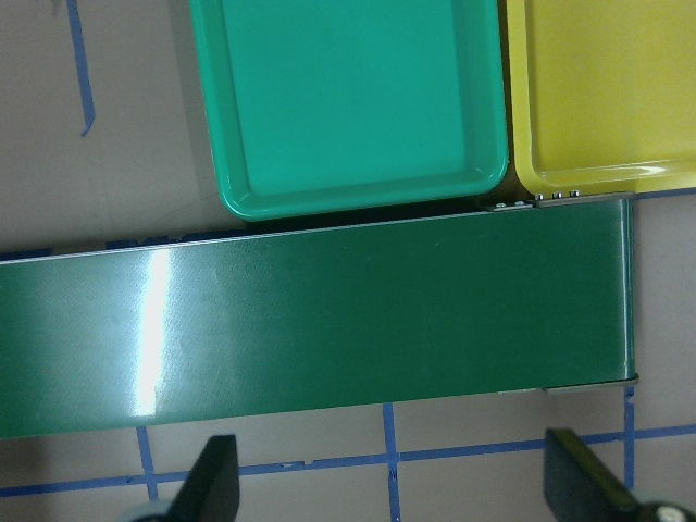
Distance, please: fingertips to the green tray near column 359, row 103. [millimetres]
Answer:
352 millimeters
